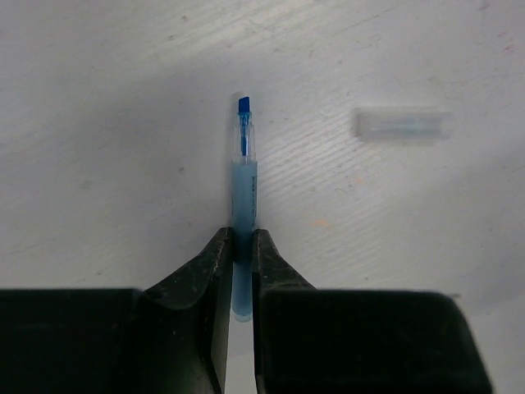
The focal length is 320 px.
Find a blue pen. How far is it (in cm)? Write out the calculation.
Pixel: (244, 163)
Opposite edges: (232, 208), (255, 209)
Span in the image = √((255 - 232)² + (209 - 208)²) = 23 px
Physical span ≈ 1.0 cm
Distance from the camera = focal length · physical span / span in the image = 320 · 1.0 / 23 = 13.9 cm
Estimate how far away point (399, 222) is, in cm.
16.1
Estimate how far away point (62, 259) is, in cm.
14.8
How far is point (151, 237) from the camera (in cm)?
14.9
